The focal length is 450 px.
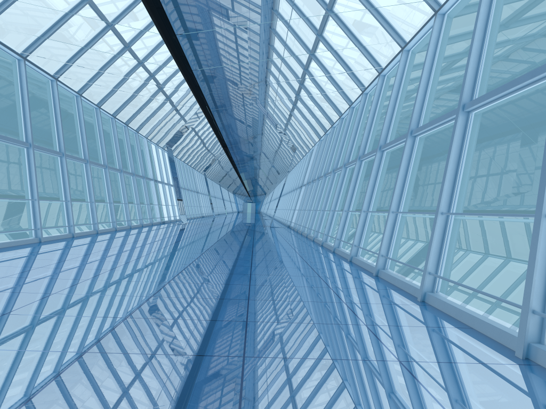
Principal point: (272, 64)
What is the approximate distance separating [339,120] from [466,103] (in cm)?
1223

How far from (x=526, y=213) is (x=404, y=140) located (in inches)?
1248

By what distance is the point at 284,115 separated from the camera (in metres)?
15.6

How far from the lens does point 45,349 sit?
292cm

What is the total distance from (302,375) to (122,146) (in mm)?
34937

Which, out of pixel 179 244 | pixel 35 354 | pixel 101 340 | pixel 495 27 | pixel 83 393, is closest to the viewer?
pixel 83 393

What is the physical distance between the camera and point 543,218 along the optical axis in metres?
3.35

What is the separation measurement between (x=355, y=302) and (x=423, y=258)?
22.3 meters

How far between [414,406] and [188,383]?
3.86ft

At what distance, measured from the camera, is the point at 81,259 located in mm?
7576

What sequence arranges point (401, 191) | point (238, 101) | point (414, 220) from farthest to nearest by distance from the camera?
point (414, 220), point (238, 101), point (401, 191)

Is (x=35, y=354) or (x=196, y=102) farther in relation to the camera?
(x=196, y=102)

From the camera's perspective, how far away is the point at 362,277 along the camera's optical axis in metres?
6.70

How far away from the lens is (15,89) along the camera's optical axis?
3586cm

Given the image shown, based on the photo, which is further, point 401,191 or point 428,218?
point 428,218

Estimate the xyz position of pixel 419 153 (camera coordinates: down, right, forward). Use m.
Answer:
(5.40, 8.80, 27.15)

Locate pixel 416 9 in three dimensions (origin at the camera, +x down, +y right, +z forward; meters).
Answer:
(-0.96, 2.53, 7.99)

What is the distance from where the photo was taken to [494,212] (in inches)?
1228

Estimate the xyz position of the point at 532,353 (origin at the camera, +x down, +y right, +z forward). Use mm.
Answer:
(1965, 1756, 3056)

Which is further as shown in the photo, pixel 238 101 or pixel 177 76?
pixel 238 101

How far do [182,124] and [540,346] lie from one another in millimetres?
14664

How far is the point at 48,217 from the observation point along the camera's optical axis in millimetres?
28668

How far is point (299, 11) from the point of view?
7.24 metres
